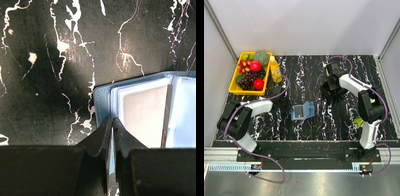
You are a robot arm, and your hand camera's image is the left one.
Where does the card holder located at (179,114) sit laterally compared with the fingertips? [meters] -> Looks like 0.073 m right.
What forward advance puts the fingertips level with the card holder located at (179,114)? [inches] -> Roughly 0.7 in ahead of the tips.
